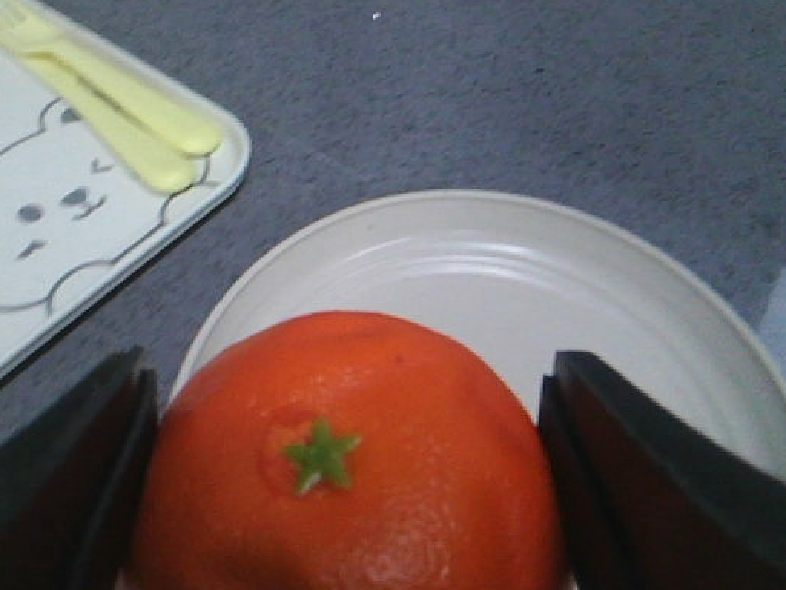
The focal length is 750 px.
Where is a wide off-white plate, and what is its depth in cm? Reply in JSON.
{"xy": [527, 278], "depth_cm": 29.1}
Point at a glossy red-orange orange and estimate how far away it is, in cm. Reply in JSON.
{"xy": [421, 527], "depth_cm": 9.6}
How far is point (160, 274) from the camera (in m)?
0.299
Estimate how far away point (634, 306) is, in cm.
28.2
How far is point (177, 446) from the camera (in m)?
0.084
